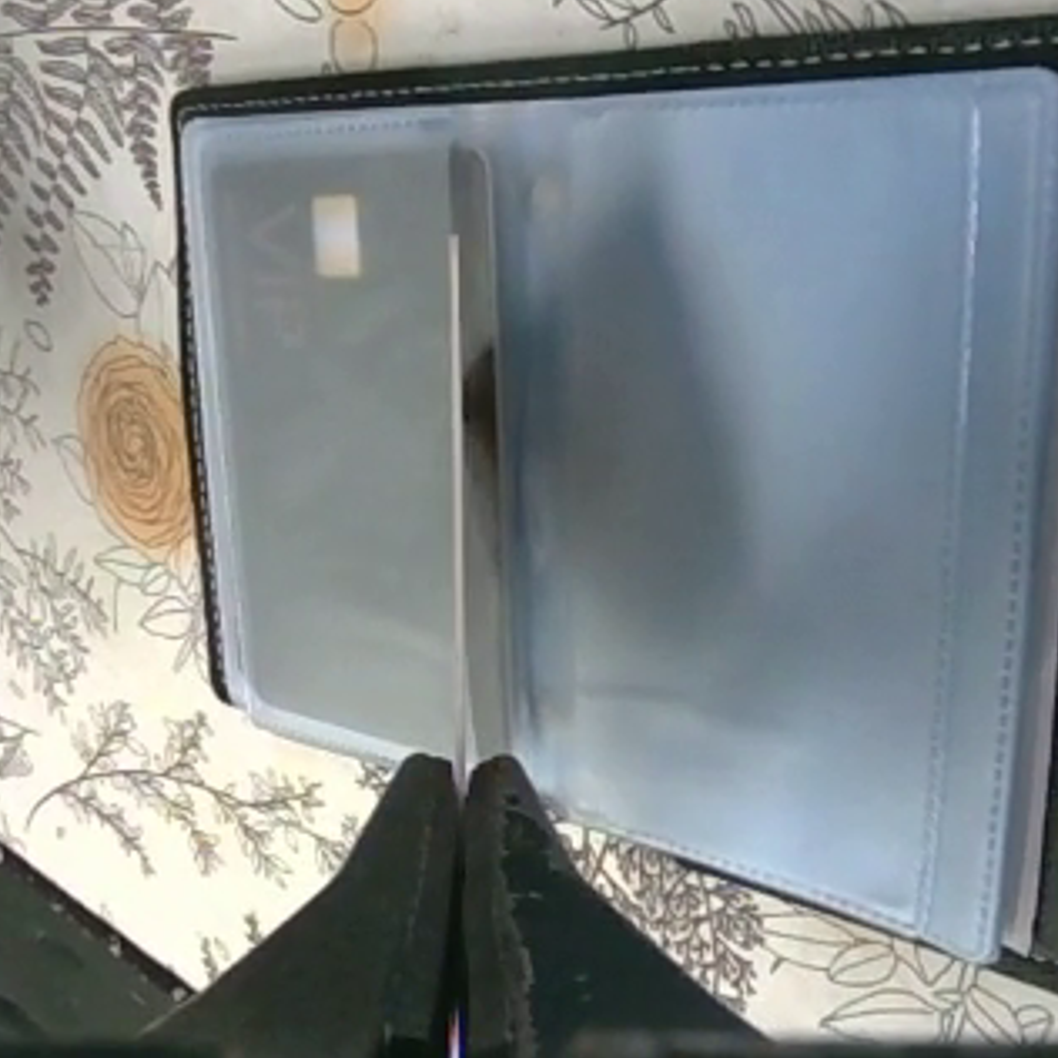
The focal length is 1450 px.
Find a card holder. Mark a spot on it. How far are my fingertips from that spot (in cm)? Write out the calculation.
Where the fingertips would meet: pixel (464, 784), depth ≈ 14.9 cm
Card holder: pixel (838, 272), depth ≈ 15.5 cm
Forward = object depth - fingertip depth = 15.5 - 14.9 = 0.6 cm
Right of the fingertips ≈ 4.0 cm
Down from the fingertips ≈ -5.4 cm
Straight-line distance = √(forward² + right² + down²) = √(0.6² + 4.0² + (-5.4)²) = 6.7 cm
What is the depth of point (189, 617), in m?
0.27
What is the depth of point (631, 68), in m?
0.17
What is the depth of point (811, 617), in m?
0.17
